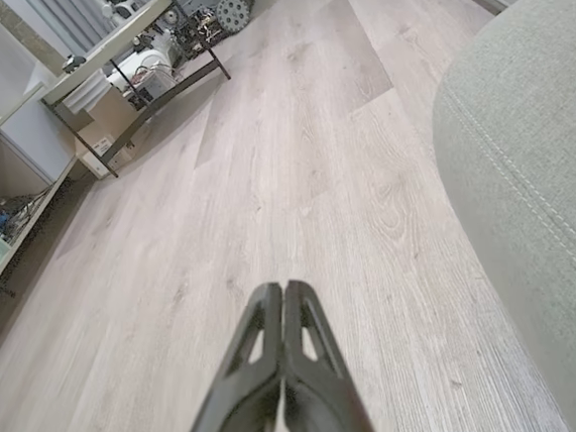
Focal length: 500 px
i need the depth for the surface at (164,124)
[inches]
101.6in.

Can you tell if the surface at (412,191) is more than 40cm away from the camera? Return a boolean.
true

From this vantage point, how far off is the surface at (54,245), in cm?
The depth is 219.0cm.

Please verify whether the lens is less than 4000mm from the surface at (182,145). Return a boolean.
true

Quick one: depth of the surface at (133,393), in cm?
103.7cm or so.

